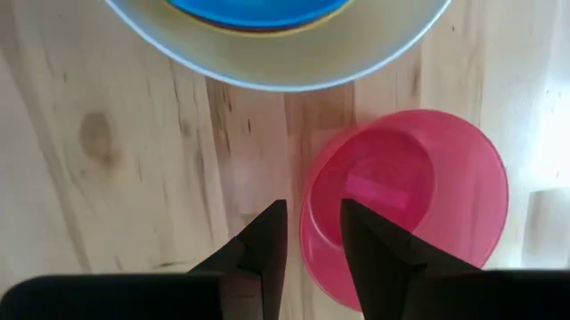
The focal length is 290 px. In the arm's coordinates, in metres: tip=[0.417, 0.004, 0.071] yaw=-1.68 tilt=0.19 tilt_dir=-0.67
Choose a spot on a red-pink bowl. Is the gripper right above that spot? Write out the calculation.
Red-pink bowl: at (405, 200)
Spot straight below the gripper: (294, 166)
Error right in the image ≈ 0.070 m
Error up in the image ≈ -0.021 m
Image right, in the arm's axes = (cos(yaw), sin(yaw)) = (cos(-1.68), sin(-1.68)) = (-0.109, -0.994)
Image up, in the arm's axes = (-sin(yaw), cos(yaw)) = (0.994, -0.109)
Move = error right × image right + error up × image up = 0.070 × (-0.109, -0.994) + (-0.021) × (0.994, -0.109) = (-0.029, -0.067) m
New position = tip + move = (0.417, 0.004) + (-0.029, -0.067) = (0.388, -0.063) m
Length of the move = √((-0.029)² + (-0.067)²) = 0.073 m
Lined up (within 0.02 m)? 0.073 ≥ 0.02, so no
